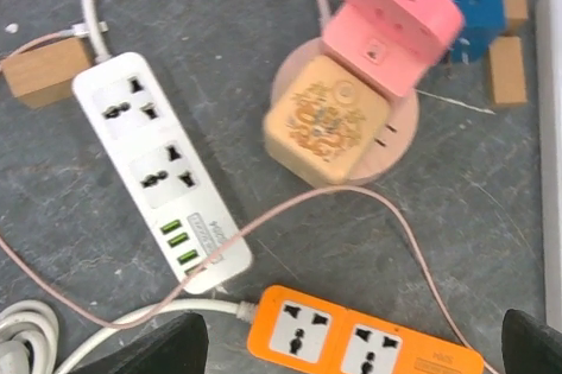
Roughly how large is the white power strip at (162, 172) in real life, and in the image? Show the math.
Real size ≈ 13.7 cm
Endpoints: (102, 63), (207, 254)
Size in the image = √((207 − 102)² + (254 − 63)²) = 218 px
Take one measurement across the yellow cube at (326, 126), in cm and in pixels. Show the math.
Real size ≈ 5.5 cm
Endpoints: (283, 94), (363, 153)
Size in the image = √((363 − 283)² + (153 − 94)²) = 99 px
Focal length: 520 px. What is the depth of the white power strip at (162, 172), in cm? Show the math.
Distance = focal length × real size / size in the image = 520 × 13.7 / 218 = 32.7 cm
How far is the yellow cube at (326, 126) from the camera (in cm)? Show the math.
Distance = focal length × real size / size in the image = 520 × 5.5 / 99 = 28.9 cm
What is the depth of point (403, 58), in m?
0.292
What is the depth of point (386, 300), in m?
0.376
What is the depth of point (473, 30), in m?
0.336
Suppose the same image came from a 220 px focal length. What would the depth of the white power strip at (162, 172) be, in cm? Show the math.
Distance = focal length × real size / size in the image = 220 × 13.7 / 218 = 13.8 cm
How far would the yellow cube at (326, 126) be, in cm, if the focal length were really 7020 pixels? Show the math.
Distance = focal length × real size / size in the image = 7020 × 5.5 / 99 = 390.0 cm
